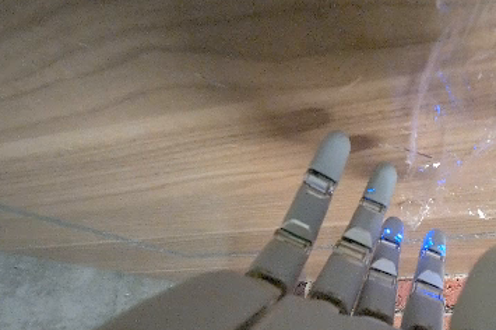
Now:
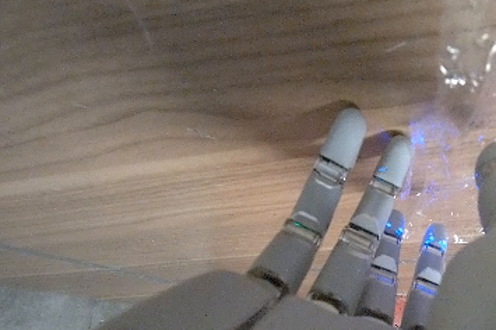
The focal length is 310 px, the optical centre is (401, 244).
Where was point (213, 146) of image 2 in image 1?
[223, 96]
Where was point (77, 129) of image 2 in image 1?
[81, 74]
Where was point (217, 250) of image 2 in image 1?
[233, 223]
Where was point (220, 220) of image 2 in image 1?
[235, 187]
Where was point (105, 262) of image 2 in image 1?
[126, 233]
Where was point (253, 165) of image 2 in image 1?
[266, 121]
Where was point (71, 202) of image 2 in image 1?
[86, 164]
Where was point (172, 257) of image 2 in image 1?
[190, 230]
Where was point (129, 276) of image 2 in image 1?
[150, 249]
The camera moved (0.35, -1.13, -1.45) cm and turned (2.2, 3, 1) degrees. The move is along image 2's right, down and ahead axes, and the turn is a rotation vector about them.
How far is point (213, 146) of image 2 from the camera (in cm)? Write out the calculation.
In image 1: (223, 96)
Lens distortion: small, but non-square pixels can throw off triangulation
Depth by eye ≈ 16.1 cm
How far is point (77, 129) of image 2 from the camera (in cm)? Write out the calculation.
In image 1: (81, 74)
Lens distortion: small, but non-square pixels can throw off triangulation
Depth by eye ≈ 14.5 cm
